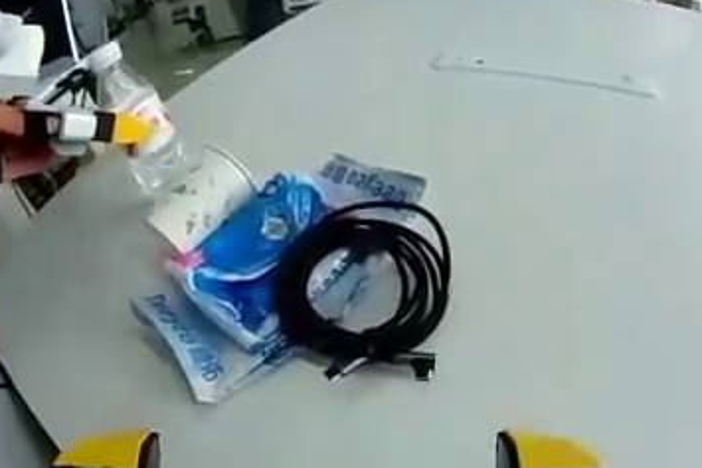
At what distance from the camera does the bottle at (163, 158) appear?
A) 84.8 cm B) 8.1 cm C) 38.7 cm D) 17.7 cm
C
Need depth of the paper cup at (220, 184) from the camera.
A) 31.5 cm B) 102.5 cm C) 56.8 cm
A
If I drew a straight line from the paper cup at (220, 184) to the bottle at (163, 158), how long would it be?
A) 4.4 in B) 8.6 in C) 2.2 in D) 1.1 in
A
